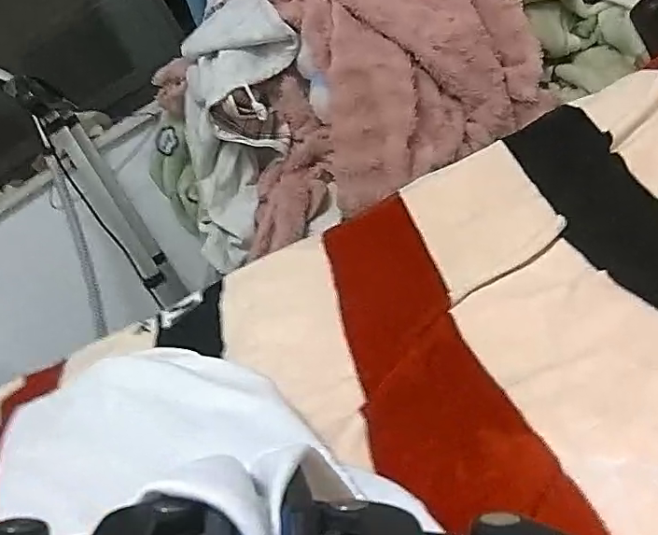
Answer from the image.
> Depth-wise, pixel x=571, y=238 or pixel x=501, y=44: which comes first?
Pixel x=571, y=238.
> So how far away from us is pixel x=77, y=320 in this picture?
1.835 m.
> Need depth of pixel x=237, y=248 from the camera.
1.339 m.
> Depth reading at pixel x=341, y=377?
0.478 m.
